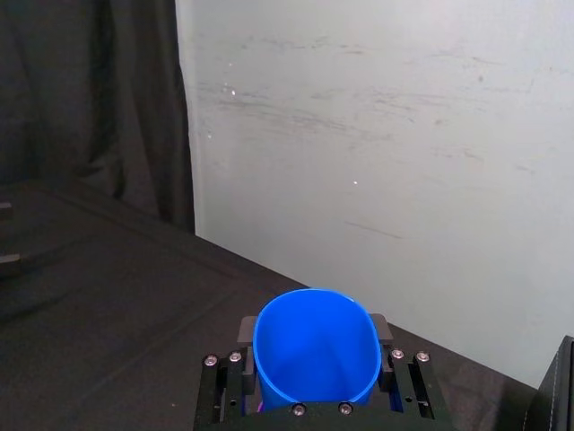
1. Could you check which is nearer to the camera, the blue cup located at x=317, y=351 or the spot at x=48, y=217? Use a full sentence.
Comparing the blue cup located at x=317, y=351 and the spot at x=48, y=217, the smaller distance from the camera belongs to the blue cup located at x=317, y=351.
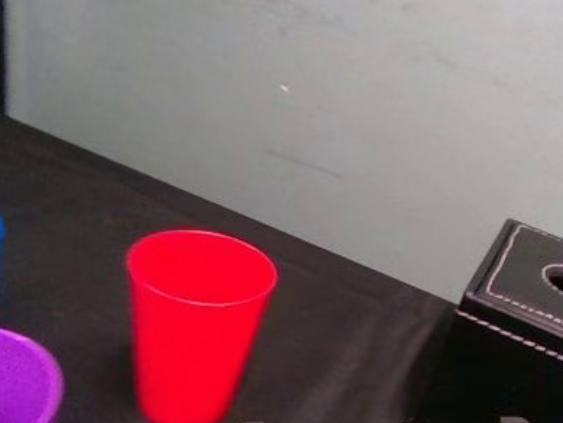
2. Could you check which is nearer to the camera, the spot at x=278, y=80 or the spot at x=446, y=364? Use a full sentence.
Comparing the spot at x=278, y=80 and the spot at x=446, y=364, the smaller distance from the camera belongs to the spot at x=446, y=364.
